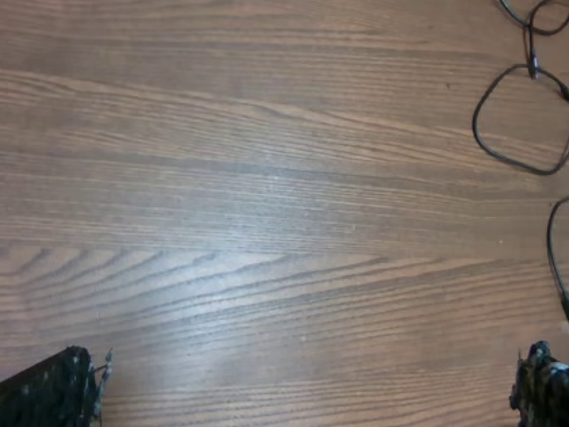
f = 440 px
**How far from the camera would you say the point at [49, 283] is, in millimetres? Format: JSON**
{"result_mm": 379}

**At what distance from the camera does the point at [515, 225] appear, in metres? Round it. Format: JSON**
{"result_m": 0.53}

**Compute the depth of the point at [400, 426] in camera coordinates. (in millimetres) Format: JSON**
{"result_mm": 431}

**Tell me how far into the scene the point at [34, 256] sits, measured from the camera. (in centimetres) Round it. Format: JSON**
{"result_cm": 38}

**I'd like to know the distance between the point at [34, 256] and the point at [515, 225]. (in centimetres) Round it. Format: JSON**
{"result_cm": 52}

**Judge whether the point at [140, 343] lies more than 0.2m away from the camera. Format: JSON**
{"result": true}

